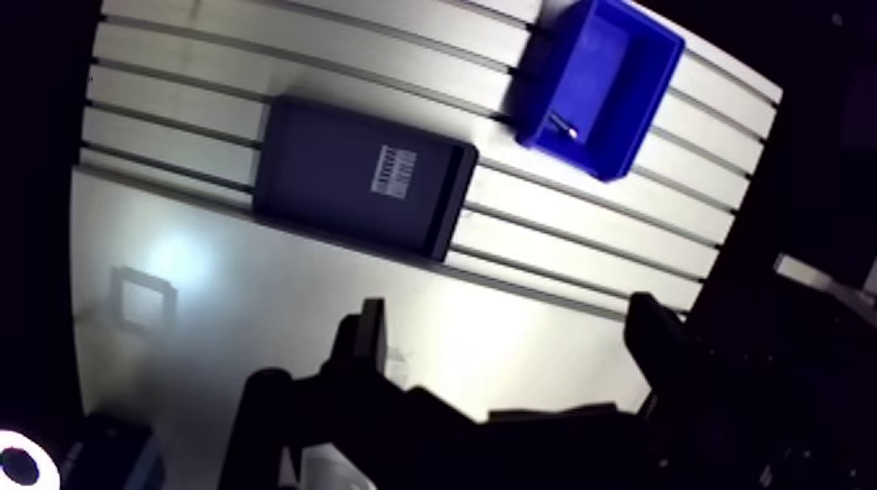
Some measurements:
To grasp the white printed label, what opening width is needed? (in cm) 3.6 cm.
Depth estimate for the blue bin, please. (in cm) 48.8 cm.
